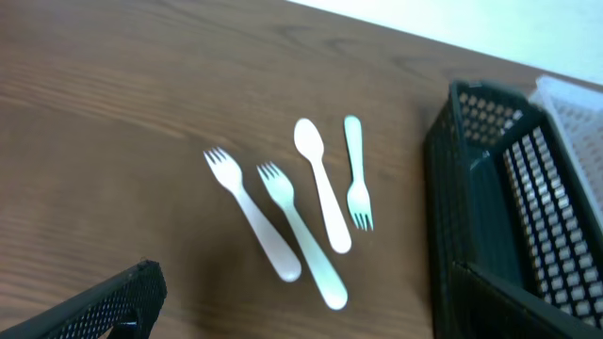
1. If the white fork @ (x=359, y=201) were pushed farther away from the gripper in the camera view, which side of the gripper would it end up on, right or left? Return JSON.
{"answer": "right"}
2. To fix the centring error on the black container @ (x=512, y=221), should the camera be rotated right or left? Return JSON.
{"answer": "right"}
3. After turning the picture upside down, would the white spoon @ (x=306, y=136) end up nearer the top edge than the white fork @ (x=359, y=201)? Return JSON.
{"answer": "no"}
